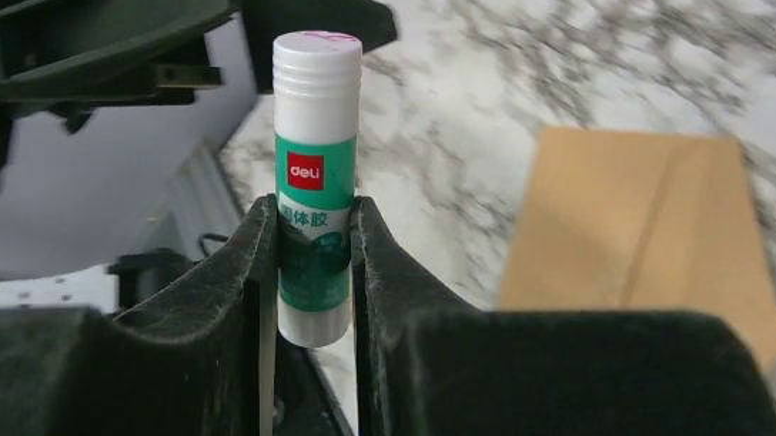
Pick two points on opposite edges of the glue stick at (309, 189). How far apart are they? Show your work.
True size ≈ 1.8 cm
Opposite edges: (277, 189), (353, 189)
Size in pixels = 353 - 277 = 76 px
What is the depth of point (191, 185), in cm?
73.5
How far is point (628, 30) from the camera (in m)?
0.404
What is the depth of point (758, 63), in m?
0.338
